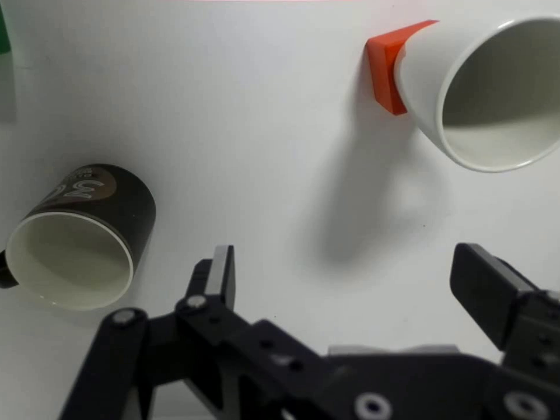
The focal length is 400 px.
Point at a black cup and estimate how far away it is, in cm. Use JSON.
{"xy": [77, 241], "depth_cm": 36.4}
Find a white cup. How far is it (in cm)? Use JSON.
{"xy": [497, 82], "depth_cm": 23.2}
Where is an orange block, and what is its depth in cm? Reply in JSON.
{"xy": [386, 44], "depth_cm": 26.6}
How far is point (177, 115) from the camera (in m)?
0.332
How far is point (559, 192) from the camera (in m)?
0.376
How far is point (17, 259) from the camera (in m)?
0.298
